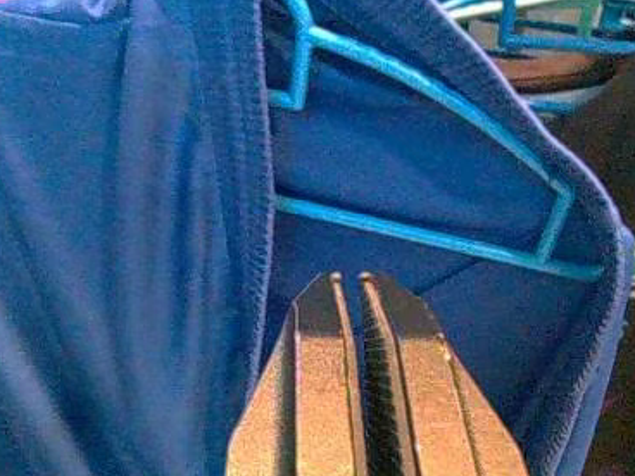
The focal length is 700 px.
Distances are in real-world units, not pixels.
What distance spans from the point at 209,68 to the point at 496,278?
13.1 cm

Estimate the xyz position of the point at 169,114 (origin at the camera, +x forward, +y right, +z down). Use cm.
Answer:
(24.2, -5.2, -4.4)

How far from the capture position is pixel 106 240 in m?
0.27

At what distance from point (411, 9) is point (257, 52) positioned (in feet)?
0.16

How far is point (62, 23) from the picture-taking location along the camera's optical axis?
24.7 centimetres

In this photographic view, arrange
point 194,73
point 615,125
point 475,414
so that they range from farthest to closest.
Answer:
point 615,125, point 194,73, point 475,414

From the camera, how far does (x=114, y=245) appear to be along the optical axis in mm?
269

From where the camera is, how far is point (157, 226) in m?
0.26

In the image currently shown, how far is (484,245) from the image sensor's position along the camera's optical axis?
259mm

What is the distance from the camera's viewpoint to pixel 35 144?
0.867ft

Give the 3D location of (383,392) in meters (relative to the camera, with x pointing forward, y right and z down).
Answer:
(0.084, 0.008, 0.018)

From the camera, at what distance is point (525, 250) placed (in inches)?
10.27

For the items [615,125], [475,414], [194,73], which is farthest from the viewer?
[615,125]

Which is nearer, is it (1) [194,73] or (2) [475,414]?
(2) [475,414]

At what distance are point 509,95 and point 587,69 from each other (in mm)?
128

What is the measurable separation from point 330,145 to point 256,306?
0.06 metres

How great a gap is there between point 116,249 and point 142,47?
0.08m

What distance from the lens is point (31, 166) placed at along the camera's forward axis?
26.7 centimetres

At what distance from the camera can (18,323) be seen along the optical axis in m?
0.29

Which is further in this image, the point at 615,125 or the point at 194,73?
the point at 615,125

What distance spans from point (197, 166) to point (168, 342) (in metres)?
0.08

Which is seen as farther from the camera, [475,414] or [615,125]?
[615,125]

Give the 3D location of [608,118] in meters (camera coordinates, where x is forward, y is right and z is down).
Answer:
(0.336, 0.138, -0.058)
